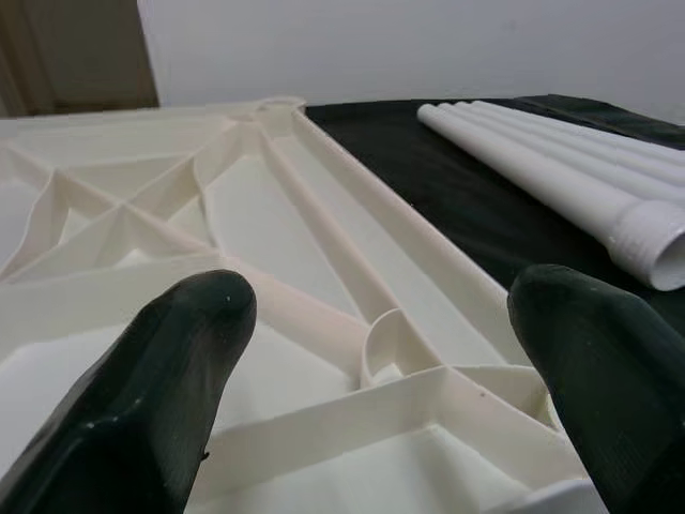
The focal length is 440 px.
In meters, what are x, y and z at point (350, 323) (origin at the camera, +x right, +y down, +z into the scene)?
(0.002, 0.030, 0.190)

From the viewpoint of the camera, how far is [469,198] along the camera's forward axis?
34.5cm

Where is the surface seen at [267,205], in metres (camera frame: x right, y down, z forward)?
(-0.059, -0.037, 0.320)

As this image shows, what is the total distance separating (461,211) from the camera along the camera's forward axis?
0.322 m

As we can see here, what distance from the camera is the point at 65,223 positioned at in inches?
11.34

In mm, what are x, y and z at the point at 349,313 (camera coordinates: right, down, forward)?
(1, 28, 210)

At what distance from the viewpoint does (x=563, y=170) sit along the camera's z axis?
0.326 m

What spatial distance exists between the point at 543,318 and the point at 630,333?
0.021m

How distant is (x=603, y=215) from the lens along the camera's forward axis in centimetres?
27.0

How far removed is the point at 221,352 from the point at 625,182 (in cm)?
32.5

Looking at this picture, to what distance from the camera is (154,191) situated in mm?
306

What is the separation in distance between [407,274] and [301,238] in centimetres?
7.6

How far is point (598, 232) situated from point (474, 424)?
0.185 m

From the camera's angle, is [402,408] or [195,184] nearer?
[402,408]

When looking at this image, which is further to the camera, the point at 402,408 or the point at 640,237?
the point at 640,237

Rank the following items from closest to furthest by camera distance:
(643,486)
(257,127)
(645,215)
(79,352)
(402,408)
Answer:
1. (643,486)
2. (402,408)
3. (79,352)
4. (645,215)
5. (257,127)

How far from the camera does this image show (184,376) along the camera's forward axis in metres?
0.065

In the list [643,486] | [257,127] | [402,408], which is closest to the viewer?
[643,486]

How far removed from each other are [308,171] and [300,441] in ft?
0.874

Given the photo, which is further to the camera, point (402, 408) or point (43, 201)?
point (43, 201)

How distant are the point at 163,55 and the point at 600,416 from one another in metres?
0.577

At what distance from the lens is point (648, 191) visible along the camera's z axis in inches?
11.40

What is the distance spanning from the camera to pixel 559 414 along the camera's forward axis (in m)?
0.083
